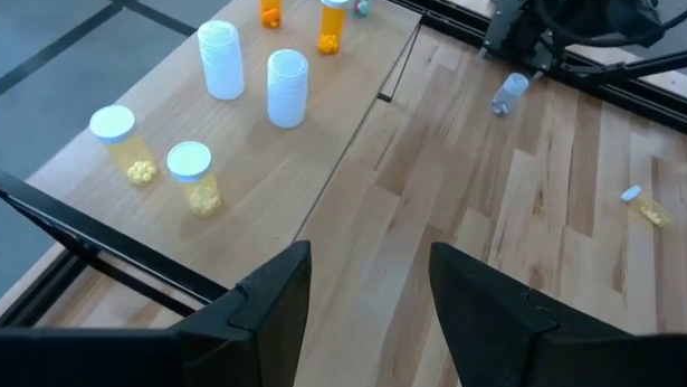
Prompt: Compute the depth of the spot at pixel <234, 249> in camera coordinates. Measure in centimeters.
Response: 26.3 cm.

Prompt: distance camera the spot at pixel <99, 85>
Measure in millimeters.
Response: 1543 mm or so.

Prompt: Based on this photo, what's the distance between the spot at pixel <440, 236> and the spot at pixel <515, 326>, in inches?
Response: Around 16.2 in, point to point.

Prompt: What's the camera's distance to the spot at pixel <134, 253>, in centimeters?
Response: Close to 21.9 cm.

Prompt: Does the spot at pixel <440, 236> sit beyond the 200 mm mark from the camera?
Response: yes

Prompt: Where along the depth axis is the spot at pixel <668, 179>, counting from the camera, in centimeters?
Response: Around 57.6 cm.

